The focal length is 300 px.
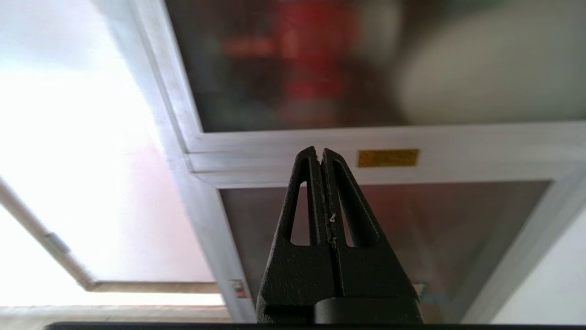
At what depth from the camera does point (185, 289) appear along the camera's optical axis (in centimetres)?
114.0

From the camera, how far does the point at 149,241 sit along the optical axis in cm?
99.0

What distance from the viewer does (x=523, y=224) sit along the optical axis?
1.809ft

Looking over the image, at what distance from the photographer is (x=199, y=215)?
55.9 cm

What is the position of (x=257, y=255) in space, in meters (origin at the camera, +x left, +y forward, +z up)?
(0.079, 0.638, -0.194)

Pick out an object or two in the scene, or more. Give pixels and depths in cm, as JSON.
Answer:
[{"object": "silver rail", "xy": [480, 155], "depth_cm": 44.6}, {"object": "brass plate", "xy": [388, 157], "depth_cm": 45.5}, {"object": "door", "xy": [320, 68], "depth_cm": 37.2}]

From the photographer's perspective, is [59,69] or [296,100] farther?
[59,69]

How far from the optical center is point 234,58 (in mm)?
367

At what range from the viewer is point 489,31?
0.339m

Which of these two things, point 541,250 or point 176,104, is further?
point 541,250

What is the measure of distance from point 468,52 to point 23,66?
838 millimetres

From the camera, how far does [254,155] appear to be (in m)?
0.462

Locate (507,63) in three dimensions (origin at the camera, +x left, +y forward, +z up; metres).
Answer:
(-0.267, 0.362, 0.127)

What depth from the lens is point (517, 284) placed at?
2.235ft

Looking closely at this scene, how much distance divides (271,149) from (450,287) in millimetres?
577

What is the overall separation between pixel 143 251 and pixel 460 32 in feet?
3.600

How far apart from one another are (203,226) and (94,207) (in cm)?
53.8

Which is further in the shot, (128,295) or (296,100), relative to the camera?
(128,295)
